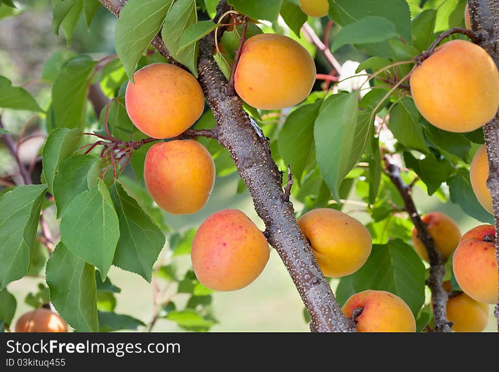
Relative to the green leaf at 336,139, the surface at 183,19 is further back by 3 inches.
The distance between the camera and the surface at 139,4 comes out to 21 inches.
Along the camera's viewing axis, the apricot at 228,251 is 21 inches out.
